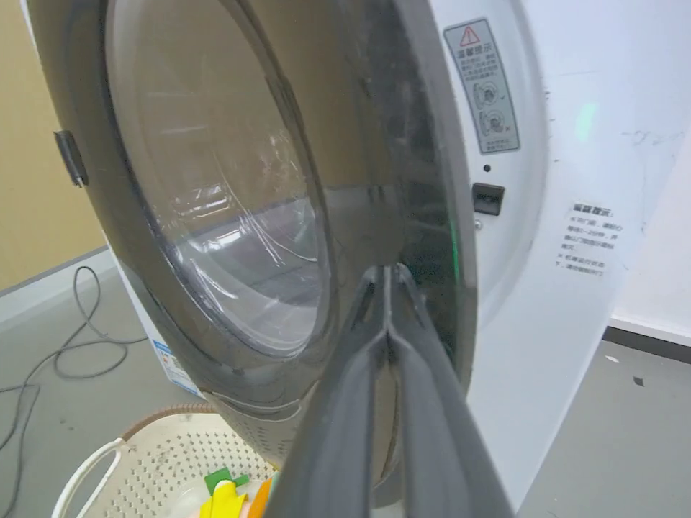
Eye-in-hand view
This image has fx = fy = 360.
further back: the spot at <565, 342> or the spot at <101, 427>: The spot at <101, 427>
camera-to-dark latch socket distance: 9.7in
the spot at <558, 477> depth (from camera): 20.3in
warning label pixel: <481, 86>
